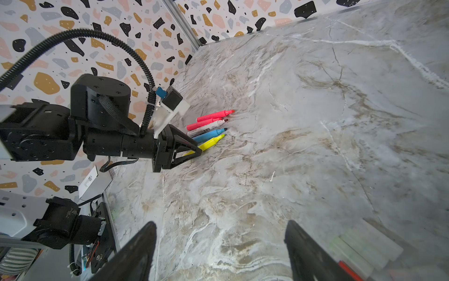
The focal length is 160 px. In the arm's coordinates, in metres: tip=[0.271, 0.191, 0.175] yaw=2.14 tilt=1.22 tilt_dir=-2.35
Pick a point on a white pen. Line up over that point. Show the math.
White pen: pixel (214, 125)
Where the gripper would land: (287, 257)
Error right in the picture ~ -0.107 m
Error up in the picture ~ 0.254 m
Picture right, in the arm's axes = (cos(yaw), sin(yaw)) = (cos(2.14), sin(2.14)) = (-0.539, 0.842)
Picture up, in the arm's axes = (-sin(yaw), cos(yaw)) = (-0.842, -0.539)
Move = error right * picture right + error up * picture up = -0.107 * (-0.539, 0.842) + 0.254 * (-0.842, -0.539) = (-0.156, -0.227) m
Goal = tip + move = (0.271, 0.191) + (-0.156, -0.227) = (0.115, -0.036) m
Length of the move = sqrt((-0.156)**2 + (-0.227)**2) = 0.275 m
Lined up before the move (within 0.02 m)? 0.275 >= 0.02, so no
